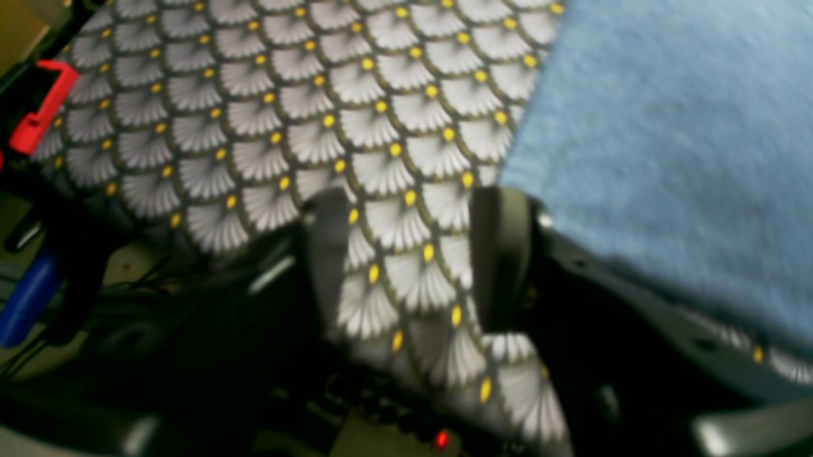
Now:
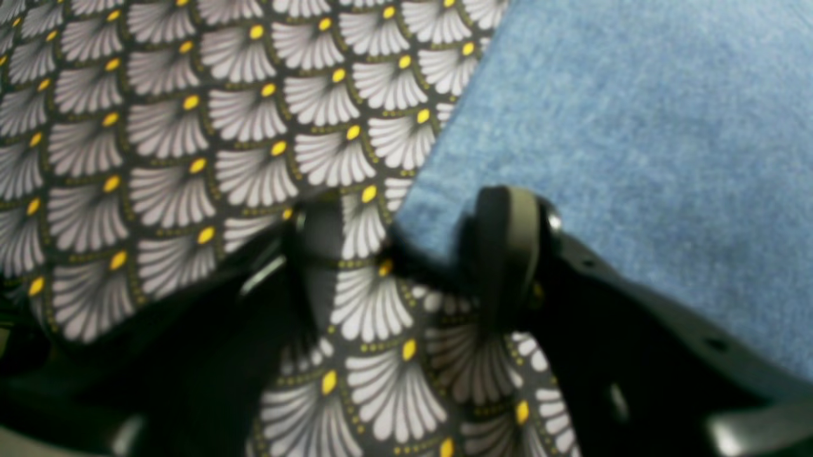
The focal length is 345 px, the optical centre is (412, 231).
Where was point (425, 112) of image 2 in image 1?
[500, 114]
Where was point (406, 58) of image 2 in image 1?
[481, 72]
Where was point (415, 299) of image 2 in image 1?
hidden
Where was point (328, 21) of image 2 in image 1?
[417, 50]
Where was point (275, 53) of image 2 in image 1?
[381, 77]
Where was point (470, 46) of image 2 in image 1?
[531, 58]
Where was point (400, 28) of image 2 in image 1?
[474, 49]
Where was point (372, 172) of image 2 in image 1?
[467, 162]
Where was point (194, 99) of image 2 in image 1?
[329, 117]
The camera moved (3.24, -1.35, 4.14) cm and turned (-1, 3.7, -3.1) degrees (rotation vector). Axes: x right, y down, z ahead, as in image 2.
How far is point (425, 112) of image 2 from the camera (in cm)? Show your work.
Same point in image 1: (500, 114)
Lens distortion: small
Without the rotation = (500, 114) rotated by (1, -3.7, 3.1) degrees = (483, 113)
Disparity in x = 483 − 425 = 58 px
Pixels from centre = 483 − 412 = 71 px
Depth = (focal length × move right − pixels from centre × move ahead) / disparity = (345 × 3.24 − 71 × 4.14) / 58 = (1117.8 − 293.94) / 58 = 823.86 / 58 = 14.2 cm
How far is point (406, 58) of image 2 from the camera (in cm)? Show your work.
Same point in image 1: (481, 72)
Lens distortion: small
Without the rotation = (481, 72) rotated by (1, -3.7, 3.1) degrees = (467, 70)
Disparity in x = 467 − 406 = 61 px
Pixels from centre = 467 − 412 = 55 px
Depth = (focal length × move right − pixels from centre × move ahead) / disparity = (345 × 3.24 − 55 × 4.14) / 61 = (1117.8 − 227.7) / 61 = 890.1 / 61 = 14.6 cm
